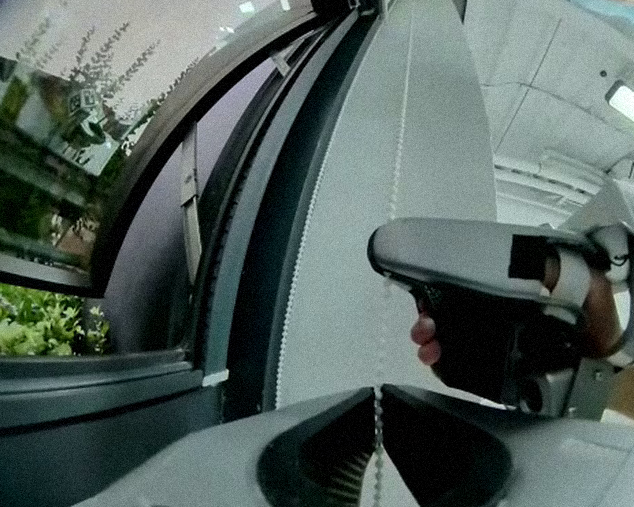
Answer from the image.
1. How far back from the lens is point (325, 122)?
The camera is 0.271 m from point (325, 122).
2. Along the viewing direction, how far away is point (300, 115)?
Roughly 0.291 m.
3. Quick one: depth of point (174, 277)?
It's 0.280 m away.
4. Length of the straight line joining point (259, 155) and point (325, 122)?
About 0.111 m.
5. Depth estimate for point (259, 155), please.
0.224 m or so.
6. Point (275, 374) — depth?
Depth: 0.203 m.
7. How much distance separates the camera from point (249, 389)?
Roughly 0.192 m from the viewpoint.
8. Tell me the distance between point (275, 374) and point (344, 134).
That's roughly 0.331 m.
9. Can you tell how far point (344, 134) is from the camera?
Somewhere near 0.296 m.
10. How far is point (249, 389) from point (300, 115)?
Looks like 0.360 m.
